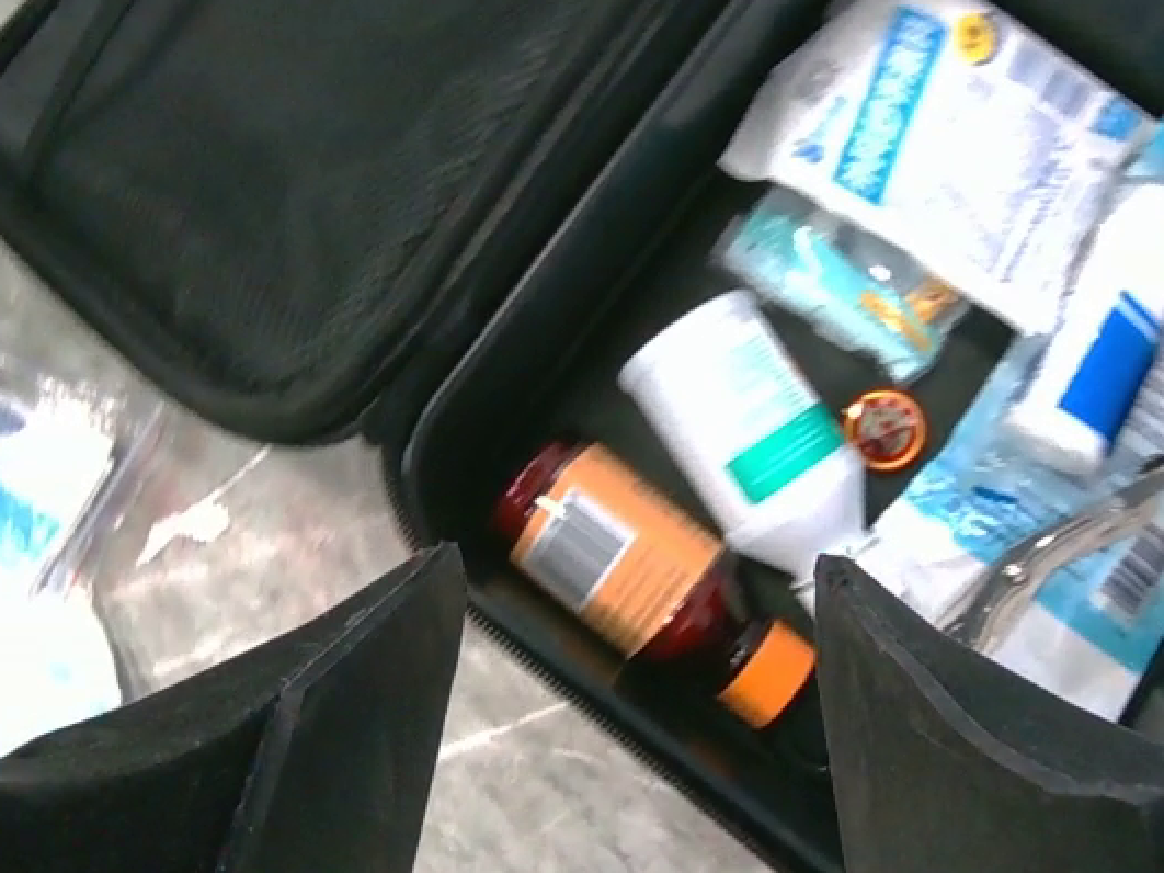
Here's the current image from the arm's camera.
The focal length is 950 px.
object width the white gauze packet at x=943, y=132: 102 mm
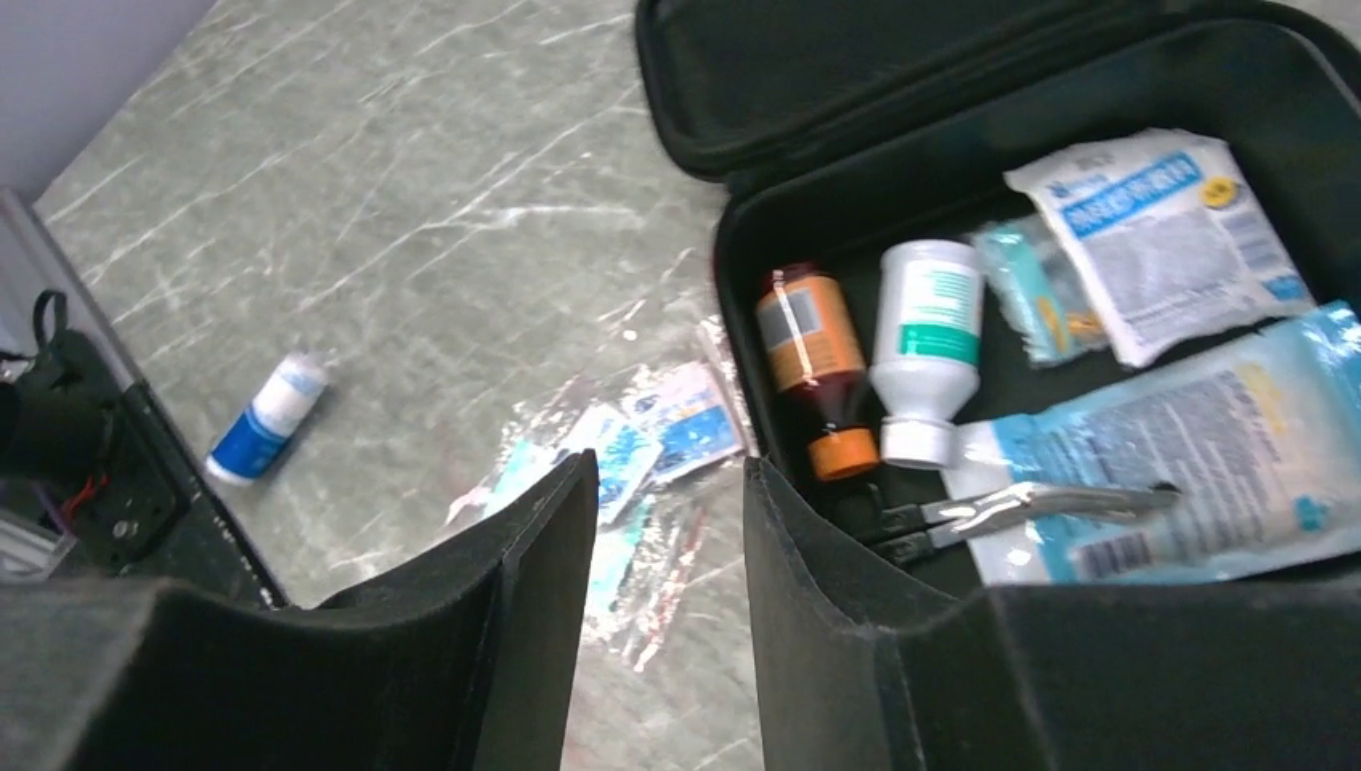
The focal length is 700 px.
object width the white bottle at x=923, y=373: 43 mm
